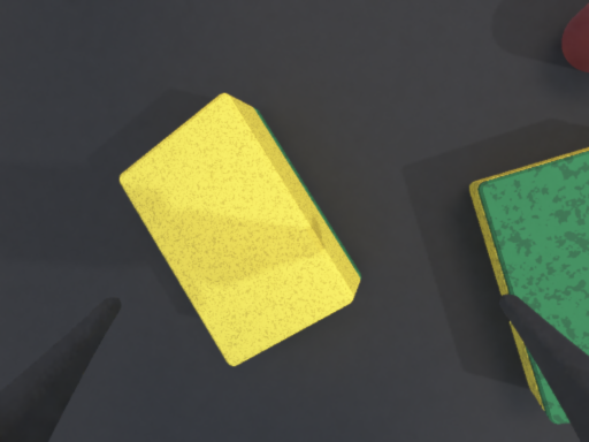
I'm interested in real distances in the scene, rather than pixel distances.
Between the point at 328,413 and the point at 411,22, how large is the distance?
0.195 meters

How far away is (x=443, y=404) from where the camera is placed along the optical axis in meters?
0.187

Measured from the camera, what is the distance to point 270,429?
8.35 inches

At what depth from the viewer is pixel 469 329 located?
0.592ft

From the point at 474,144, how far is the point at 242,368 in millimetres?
163

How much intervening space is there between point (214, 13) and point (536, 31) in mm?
148

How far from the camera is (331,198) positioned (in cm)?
19.1

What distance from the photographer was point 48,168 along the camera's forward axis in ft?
0.765

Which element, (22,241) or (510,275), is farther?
(22,241)

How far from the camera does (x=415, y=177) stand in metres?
0.180

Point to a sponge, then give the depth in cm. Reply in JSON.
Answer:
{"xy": [241, 229], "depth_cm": 16.4}

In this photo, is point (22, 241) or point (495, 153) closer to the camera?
point (495, 153)

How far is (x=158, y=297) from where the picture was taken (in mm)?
222

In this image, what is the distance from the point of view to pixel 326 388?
0.201 meters

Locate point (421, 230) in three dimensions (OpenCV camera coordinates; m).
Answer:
(0.059, 0.005, 0.181)

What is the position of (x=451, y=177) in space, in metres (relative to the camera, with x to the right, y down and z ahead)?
(0.071, -0.020, 0.176)

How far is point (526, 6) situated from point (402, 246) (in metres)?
0.114
